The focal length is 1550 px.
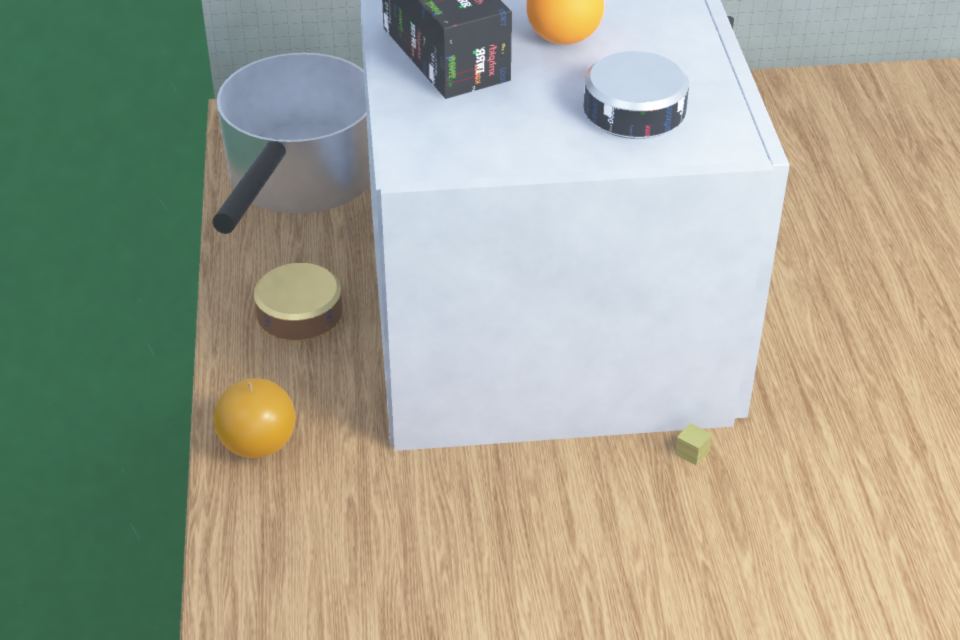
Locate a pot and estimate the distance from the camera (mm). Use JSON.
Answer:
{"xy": [293, 113], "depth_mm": 1761}

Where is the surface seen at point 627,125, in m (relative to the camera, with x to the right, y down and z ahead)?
(0.119, -0.156, 1.244)

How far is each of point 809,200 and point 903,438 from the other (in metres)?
0.36

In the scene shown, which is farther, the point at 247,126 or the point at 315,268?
the point at 247,126

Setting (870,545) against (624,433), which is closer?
(870,545)

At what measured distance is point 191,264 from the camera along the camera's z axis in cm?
257.7

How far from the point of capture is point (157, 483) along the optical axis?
7.259ft

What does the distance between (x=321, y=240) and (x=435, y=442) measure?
0.32 metres

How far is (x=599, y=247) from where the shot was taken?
4.134ft

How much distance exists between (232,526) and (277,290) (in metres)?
0.27

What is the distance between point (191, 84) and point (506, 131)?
1.83 meters

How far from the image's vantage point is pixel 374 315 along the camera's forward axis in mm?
1532

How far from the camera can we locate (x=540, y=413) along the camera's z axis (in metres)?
1.38

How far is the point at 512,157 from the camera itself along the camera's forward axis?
1.24 meters

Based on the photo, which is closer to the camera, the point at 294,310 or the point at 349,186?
the point at 294,310

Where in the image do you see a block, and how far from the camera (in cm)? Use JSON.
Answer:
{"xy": [693, 444], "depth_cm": 137.1}

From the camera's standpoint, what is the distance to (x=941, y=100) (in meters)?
1.81

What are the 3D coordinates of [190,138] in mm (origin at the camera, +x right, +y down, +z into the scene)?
(-533, -334, 2846)

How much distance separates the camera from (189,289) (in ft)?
8.30
